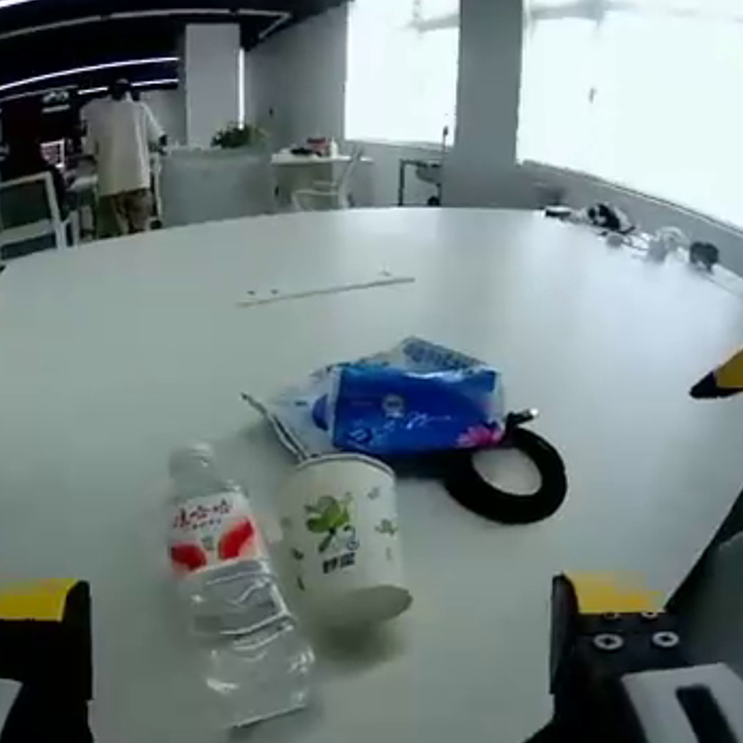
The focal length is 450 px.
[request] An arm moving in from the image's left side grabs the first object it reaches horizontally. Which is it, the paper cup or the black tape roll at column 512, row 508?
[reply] the paper cup
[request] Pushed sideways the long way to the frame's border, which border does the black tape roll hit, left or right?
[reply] left
